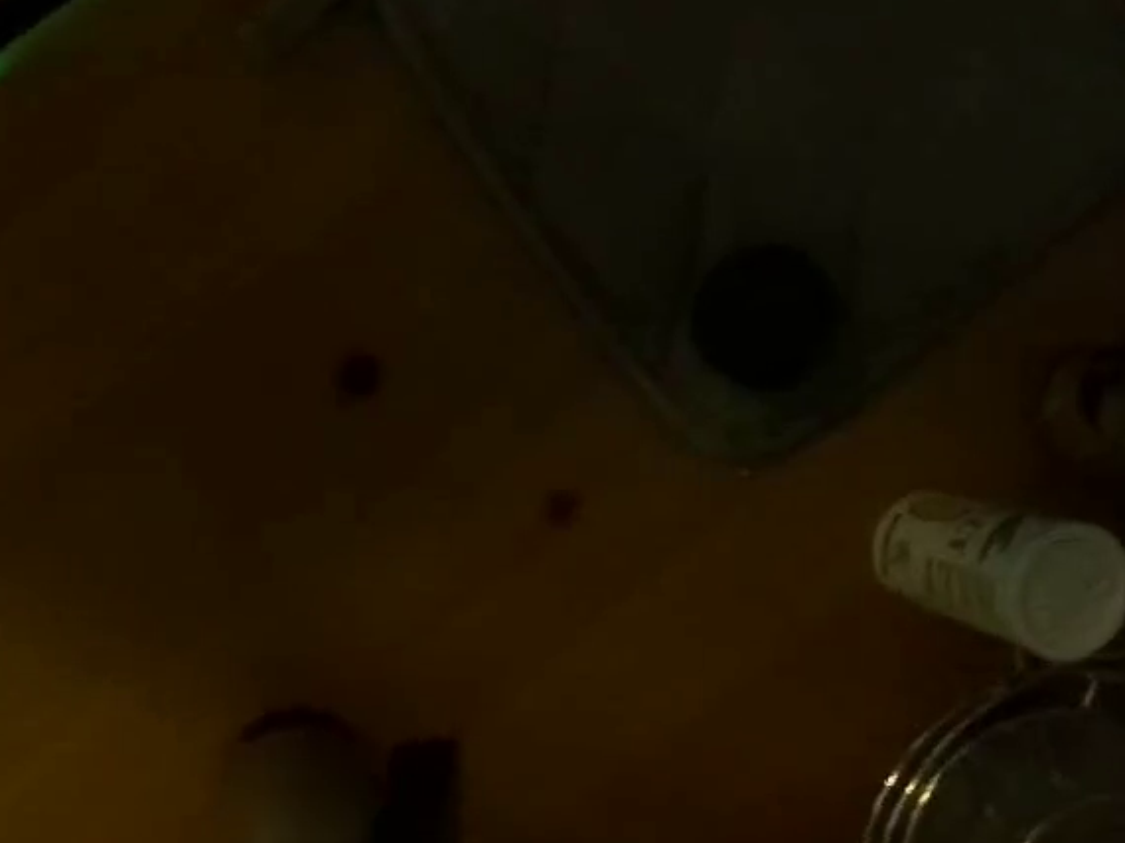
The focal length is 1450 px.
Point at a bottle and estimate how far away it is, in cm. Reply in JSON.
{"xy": [1019, 573], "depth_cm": 42.5}
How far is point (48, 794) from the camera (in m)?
0.44
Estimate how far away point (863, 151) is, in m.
0.47
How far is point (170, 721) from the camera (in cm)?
44.8
